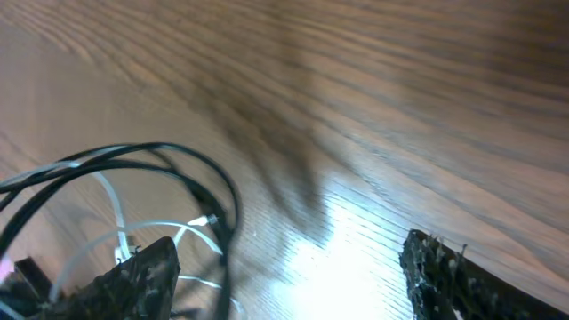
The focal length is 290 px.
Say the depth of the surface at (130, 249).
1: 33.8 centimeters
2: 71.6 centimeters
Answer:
1
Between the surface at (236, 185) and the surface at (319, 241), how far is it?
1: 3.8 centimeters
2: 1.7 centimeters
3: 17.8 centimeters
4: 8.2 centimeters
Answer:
4
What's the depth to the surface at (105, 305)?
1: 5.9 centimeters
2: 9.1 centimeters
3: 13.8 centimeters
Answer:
1
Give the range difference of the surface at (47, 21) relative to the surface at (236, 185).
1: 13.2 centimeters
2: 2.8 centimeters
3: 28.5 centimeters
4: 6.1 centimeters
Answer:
1
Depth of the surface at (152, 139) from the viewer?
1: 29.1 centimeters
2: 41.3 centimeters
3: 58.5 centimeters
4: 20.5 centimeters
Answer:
1
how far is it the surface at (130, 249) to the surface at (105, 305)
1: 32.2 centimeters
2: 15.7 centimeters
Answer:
1
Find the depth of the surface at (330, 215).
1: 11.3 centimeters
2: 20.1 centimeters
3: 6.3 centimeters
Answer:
2
